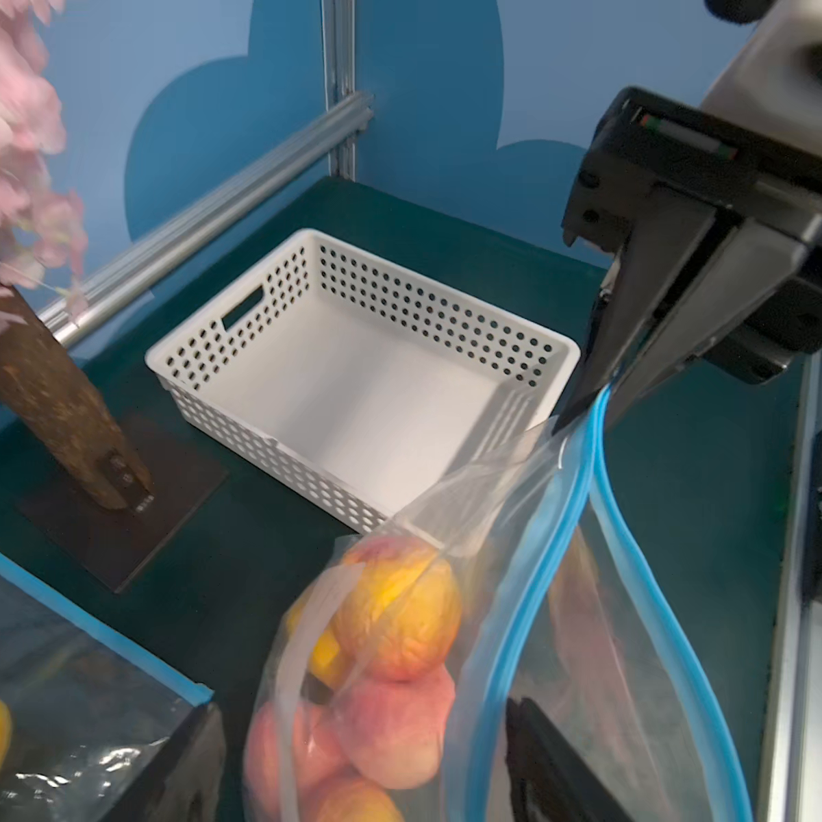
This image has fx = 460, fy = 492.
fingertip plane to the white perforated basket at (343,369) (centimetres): 42.5
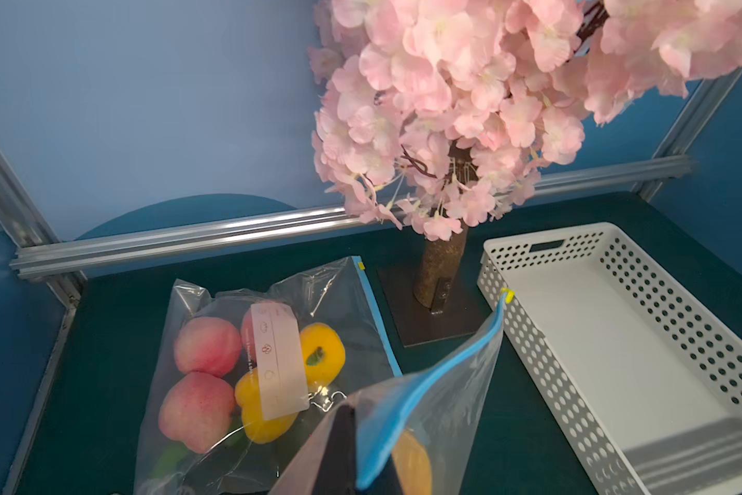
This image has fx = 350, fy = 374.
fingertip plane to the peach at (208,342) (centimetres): 23.0
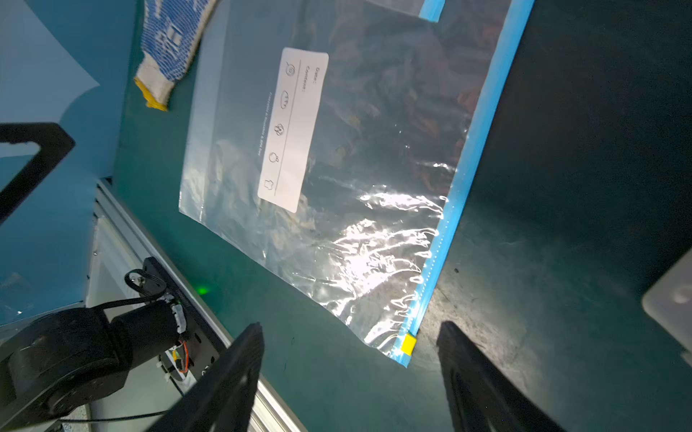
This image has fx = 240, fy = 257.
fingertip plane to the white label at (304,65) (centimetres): 18.7
